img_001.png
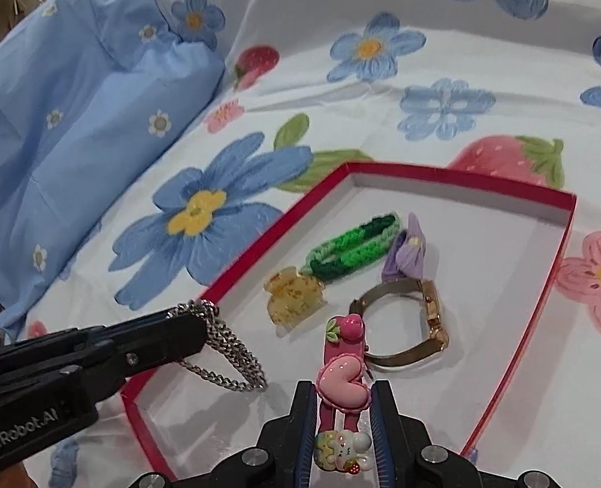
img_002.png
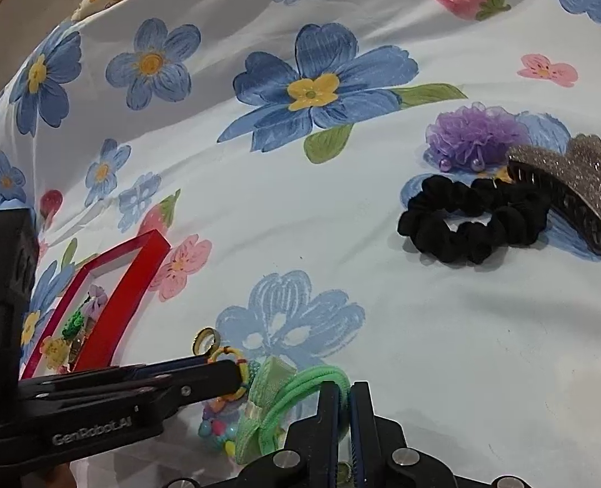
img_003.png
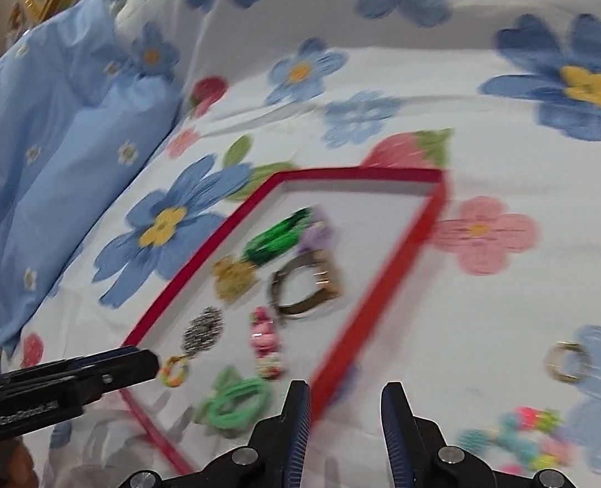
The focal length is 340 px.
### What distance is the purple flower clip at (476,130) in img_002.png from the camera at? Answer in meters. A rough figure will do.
0.22 meters

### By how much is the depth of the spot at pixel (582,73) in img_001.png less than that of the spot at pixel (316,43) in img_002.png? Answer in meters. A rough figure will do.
0.20 meters

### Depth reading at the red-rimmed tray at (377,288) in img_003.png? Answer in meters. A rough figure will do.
0.20 meters

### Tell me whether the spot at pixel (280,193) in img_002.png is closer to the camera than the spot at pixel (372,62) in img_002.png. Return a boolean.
True

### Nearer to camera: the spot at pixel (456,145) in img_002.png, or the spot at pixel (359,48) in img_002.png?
The spot at pixel (456,145) in img_002.png

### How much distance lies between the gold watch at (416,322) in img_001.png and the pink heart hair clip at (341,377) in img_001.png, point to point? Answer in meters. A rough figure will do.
0.10 meters

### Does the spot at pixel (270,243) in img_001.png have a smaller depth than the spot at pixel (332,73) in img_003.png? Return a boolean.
True

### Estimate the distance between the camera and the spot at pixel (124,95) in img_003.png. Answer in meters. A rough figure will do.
0.67 meters

